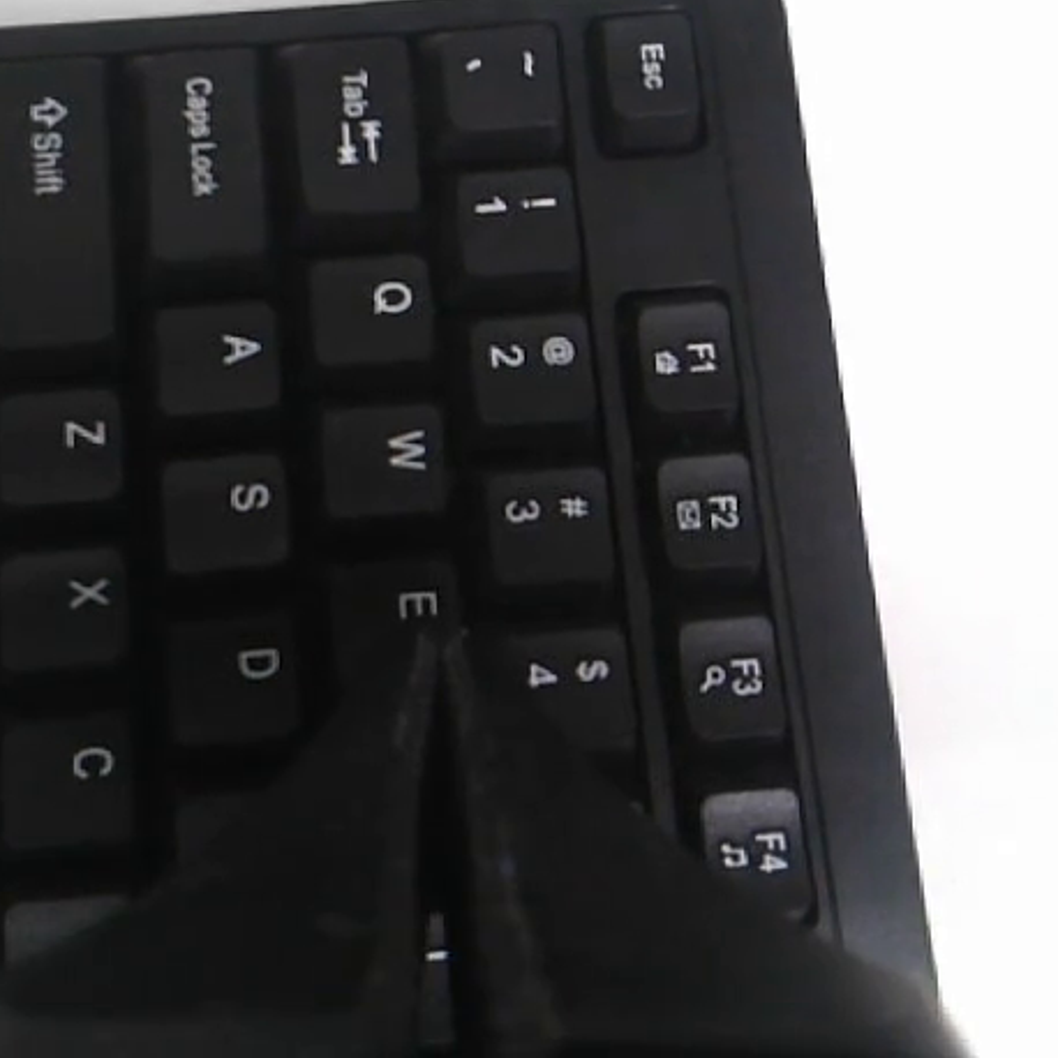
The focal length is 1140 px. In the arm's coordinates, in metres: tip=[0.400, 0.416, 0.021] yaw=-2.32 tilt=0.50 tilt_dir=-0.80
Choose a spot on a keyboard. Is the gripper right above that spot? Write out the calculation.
Keyboard: at (172, 363)
Where the gripper would land: (432, 763)
Error right in the picture ≈ -0.032 m
Error up in the picture ≈ 0.046 m
Picture right, in the arm's axes = (cos(yaw), sin(yaw)) = (cos(-2.32), sin(-2.32)) = (-0.681, -0.732)
Picture up, in the arm's axes = (-sin(yaw), cos(yaw)) = (0.732, -0.681)
Move = error right × picture right + error up × picture up = -0.032 × (-0.681, -0.732) + 0.046 × (0.732, -0.681) = (0.055, -0.008) m
New position = tip + move = (0.400, 0.416) + (0.055, -0.008) = (0.455, 0.408) m
Length of the move = √(0.055² + (-0.008)²) = 0.056 m
Lined up (within 0.02 m)? 0.056 ≥ 0.02, so no
